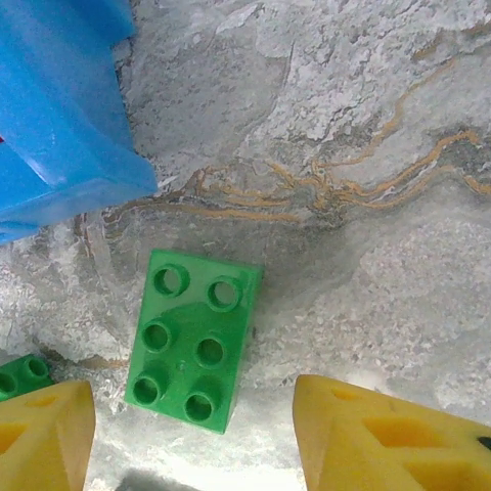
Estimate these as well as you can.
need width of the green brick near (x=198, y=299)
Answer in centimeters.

3.0 cm

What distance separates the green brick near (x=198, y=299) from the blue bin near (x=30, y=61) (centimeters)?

7.3 cm

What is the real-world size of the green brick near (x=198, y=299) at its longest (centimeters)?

4.7 cm

